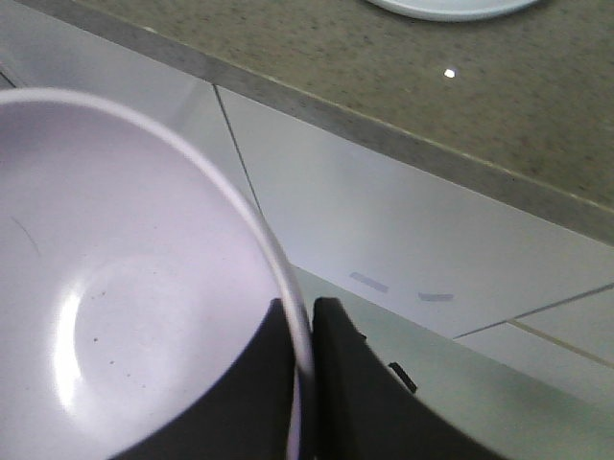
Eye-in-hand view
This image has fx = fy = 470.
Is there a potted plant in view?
No, there is no potted plant in view.
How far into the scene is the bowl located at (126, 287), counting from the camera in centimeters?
16.3
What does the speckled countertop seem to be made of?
It seems to be made of stone, such as granite.
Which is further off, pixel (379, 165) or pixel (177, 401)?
pixel (379, 165)
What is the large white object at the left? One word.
Bowl
